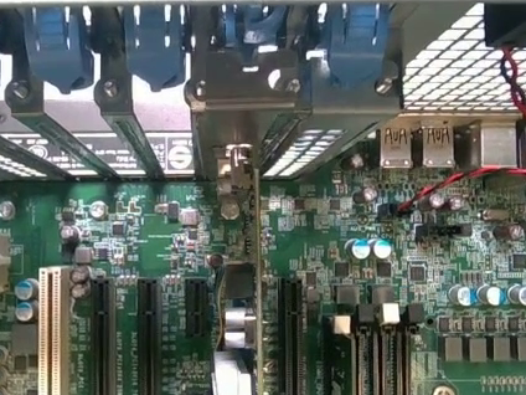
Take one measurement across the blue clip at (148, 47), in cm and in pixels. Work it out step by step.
True span: about 1.2 cm
Opposite edges: (125, 49), (182, 46)
Span in the image = sqrt((182 - 125)^2 + (49 - 46)^2) = 57 px
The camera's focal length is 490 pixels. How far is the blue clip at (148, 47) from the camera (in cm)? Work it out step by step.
Depth = focal length * true span / span in the image = 490 * 1.2 / 57 = 10.3 cm
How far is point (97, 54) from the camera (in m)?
0.108
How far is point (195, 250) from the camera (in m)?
0.218
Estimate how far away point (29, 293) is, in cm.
21.1
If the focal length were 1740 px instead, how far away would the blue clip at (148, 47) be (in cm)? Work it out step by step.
Depth = focal length * true span / span in the image = 1740 * 1.2 / 57 = 36.6 cm
